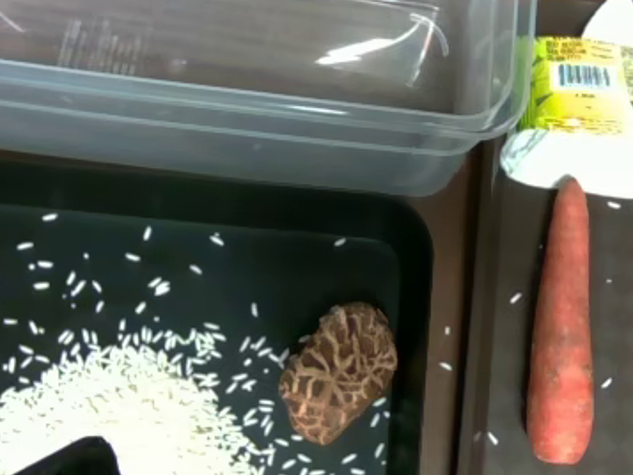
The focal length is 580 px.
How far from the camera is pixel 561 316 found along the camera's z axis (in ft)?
0.81

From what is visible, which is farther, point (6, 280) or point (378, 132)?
point (6, 280)

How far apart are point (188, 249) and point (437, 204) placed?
0.12 m

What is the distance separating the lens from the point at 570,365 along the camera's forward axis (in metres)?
0.24

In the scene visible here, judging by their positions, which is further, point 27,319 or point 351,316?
point 27,319

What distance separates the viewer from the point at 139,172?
269 millimetres

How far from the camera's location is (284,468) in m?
0.26

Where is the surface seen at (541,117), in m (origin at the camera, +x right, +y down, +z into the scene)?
(0.110, -0.059, 0.272)

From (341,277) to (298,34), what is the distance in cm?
13.5

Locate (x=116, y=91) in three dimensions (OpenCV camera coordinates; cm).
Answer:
(-6.7, -4.9, 20.8)

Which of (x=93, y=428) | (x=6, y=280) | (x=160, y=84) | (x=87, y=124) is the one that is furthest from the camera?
(x=6, y=280)

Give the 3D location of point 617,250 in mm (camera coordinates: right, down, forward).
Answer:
(154, 6, 276)

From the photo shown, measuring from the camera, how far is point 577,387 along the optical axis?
0.23 metres

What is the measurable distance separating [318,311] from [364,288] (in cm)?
2.5

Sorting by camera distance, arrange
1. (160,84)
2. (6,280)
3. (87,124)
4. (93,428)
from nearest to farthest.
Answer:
(160,84) < (87,124) < (93,428) < (6,280)

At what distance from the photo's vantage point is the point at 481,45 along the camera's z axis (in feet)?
0.82

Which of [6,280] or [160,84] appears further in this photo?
[6,280]

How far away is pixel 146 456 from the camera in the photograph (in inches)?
10.34

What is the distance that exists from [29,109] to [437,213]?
0.18m

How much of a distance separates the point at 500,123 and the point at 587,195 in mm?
118

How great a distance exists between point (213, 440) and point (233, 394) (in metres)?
0.02

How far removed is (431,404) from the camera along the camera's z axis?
26.2cm

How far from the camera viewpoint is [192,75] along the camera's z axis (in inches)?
12.33
